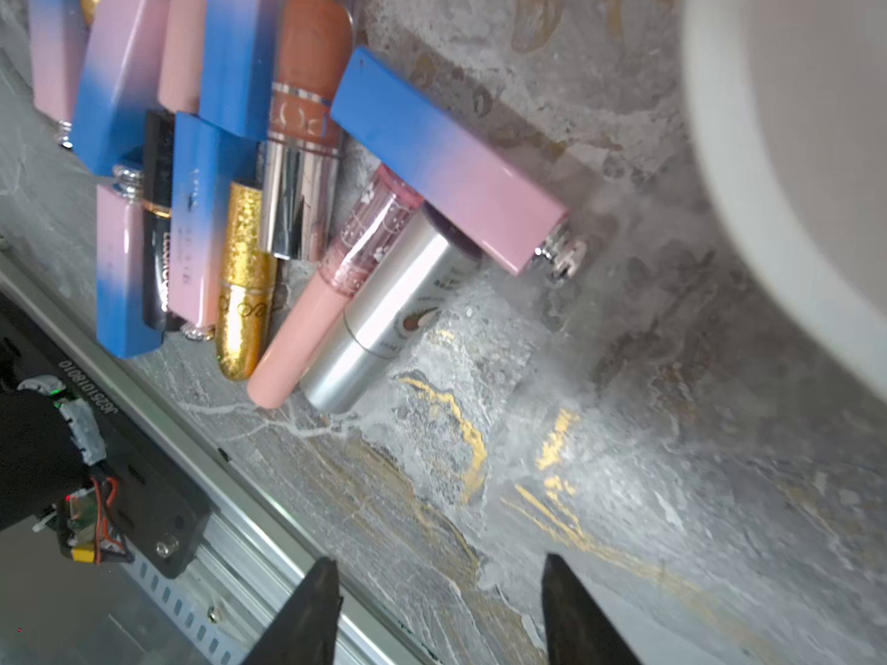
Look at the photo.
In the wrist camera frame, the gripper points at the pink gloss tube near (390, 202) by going up.
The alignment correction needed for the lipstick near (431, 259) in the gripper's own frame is 5 millimeters left and 57 millimeters up.
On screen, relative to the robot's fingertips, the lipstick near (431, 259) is higher.
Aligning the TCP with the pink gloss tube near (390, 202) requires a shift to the left.
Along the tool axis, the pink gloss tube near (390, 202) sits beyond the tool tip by 65 millimeters.
